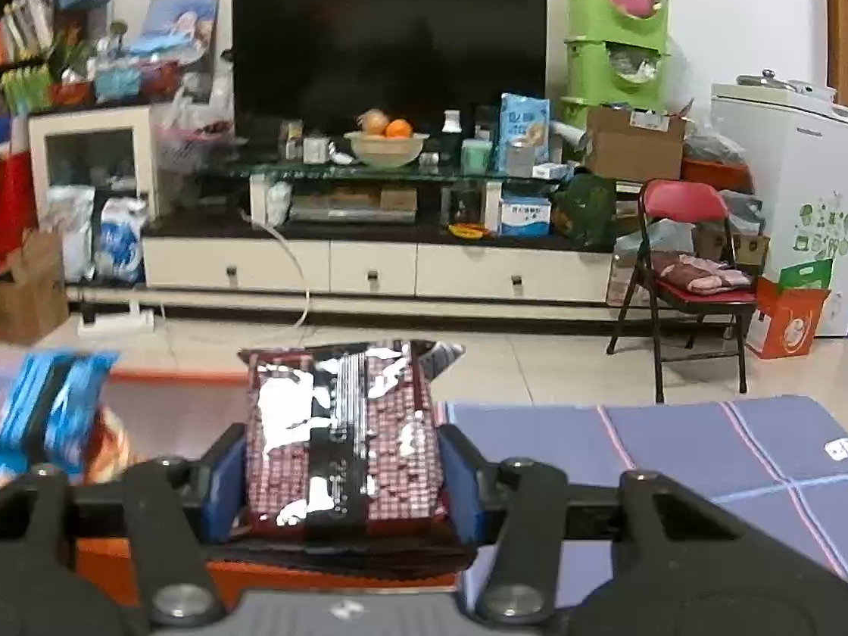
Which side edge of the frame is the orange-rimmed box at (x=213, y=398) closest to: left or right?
left

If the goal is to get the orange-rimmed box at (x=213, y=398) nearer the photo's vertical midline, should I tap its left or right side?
left

